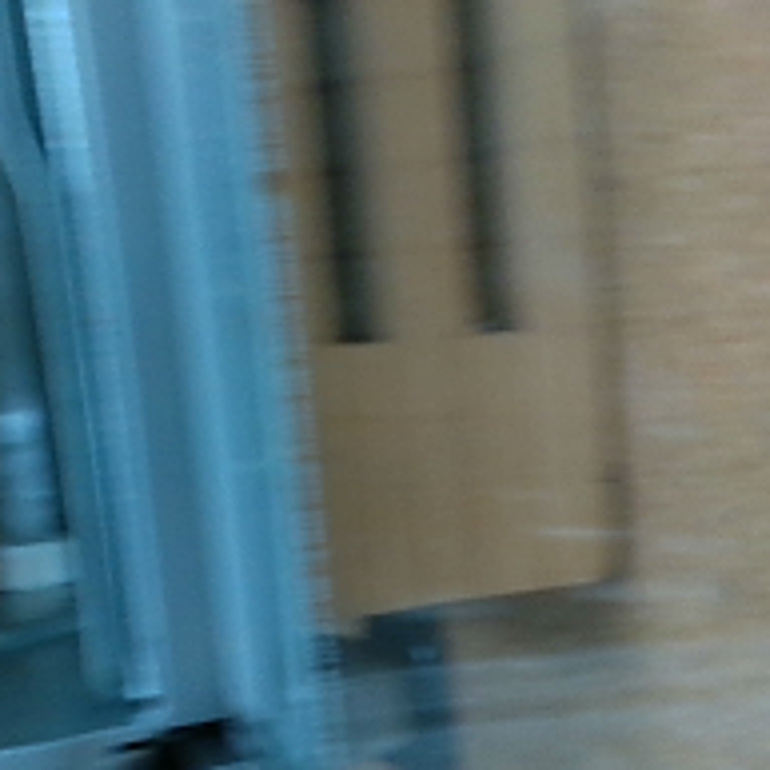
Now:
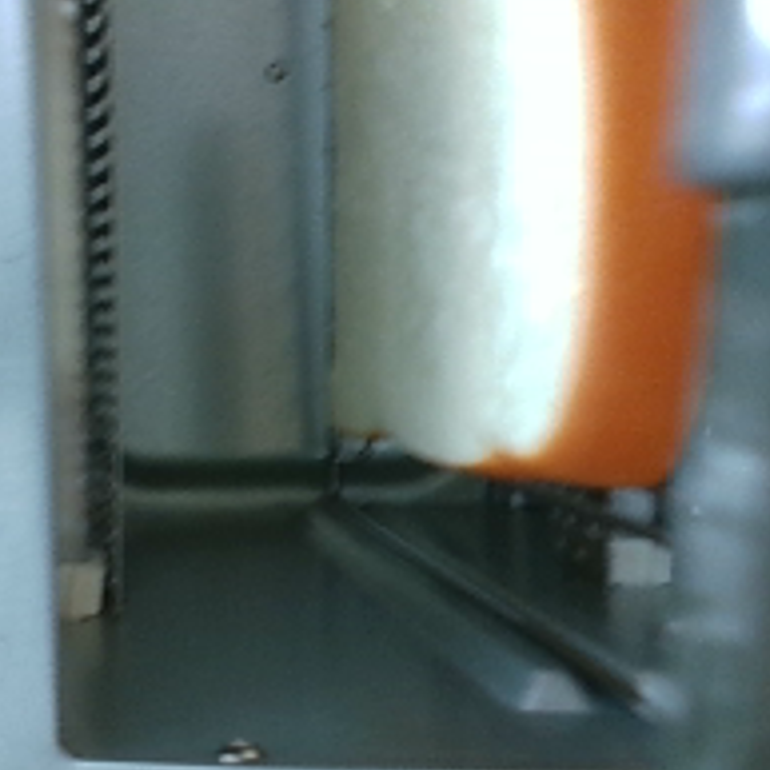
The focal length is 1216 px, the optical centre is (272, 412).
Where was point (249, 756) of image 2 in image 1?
out of view
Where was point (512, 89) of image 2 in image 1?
out of view
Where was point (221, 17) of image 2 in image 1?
out of view
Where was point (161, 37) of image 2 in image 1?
out of view
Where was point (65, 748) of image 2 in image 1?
out of view
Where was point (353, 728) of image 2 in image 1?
out of view
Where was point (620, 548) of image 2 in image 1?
out of view
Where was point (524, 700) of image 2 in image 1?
out of view
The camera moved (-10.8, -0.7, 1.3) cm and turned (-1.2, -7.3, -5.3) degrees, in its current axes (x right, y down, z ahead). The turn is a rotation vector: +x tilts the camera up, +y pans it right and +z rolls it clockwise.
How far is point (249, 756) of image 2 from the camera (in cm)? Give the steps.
Match in image 1: out of view, so can't triangulate
Depth ≈ 17.3 cm
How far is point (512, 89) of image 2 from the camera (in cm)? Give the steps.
Match in image 1: out of view, so can't triangulate
Depth ≈ 17.5 cm
